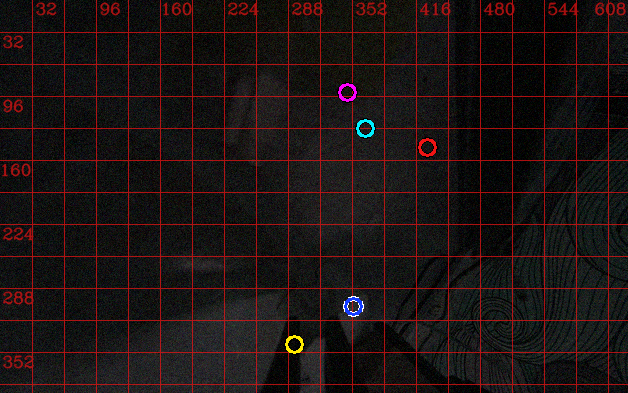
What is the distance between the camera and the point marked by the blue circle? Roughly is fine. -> The point marked by the blue circle sits about 103 mm away.
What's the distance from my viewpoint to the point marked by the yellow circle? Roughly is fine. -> Its depth is about 75 mm.
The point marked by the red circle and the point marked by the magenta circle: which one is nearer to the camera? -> It looks like the point marked by the magenta circle is nearer.
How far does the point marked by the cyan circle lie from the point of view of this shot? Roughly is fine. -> About 93 mm from the camera.
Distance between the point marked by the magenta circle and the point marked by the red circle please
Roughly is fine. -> roughly 78 mm
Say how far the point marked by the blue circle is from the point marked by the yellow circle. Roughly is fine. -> Roughly 37 mm.
